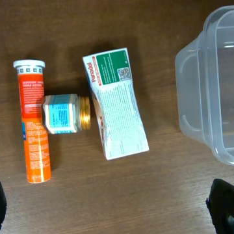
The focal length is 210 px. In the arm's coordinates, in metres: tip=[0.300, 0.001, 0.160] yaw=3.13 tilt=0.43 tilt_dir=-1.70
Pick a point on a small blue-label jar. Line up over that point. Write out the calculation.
Small blue-label jar: at (63, 114)
Spot straight below the gripper: (101, 141)
Error right in the picture: about -0.041 m
Error up in the picture: about 0.034 m
Picture right, in the arm's axes = (cos(yaw), sin(yaw)) = (cos(3.13), sin(3.13)) = (-1.000, 0.012)
Picture up, in the arm's axes = (-sin(yaw), cos(yaw)) = (-0.012, -1.000)
Move = error right * picture right + error up * picture up = -0.041 * (-1.000, 0.012) + 0.034 * (-0.012, -1.000) = (0.041, -0.034) m
Goal = tip + move = (0.300, 0.001) + (0.041, -0.034) = (0.341, -0.033) m
Length of the move = sqrt(0.041^2 + (-0.034)^2) = 0.053 m
Lined up before the move (within 0.02 m)? 0.053 >= 0.02, so no
